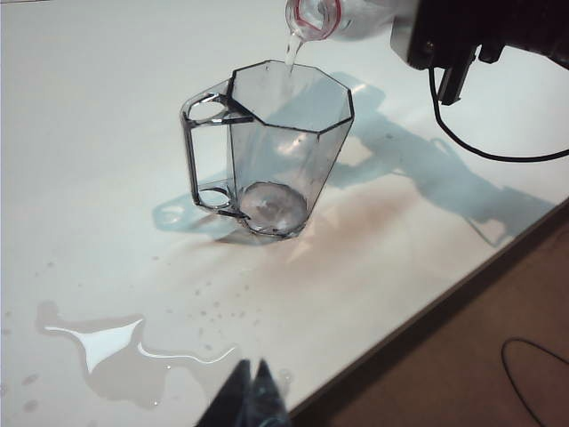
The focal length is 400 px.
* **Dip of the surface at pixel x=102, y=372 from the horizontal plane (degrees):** 0
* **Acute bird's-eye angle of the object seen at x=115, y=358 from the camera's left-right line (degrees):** 15
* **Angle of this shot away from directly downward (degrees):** 44
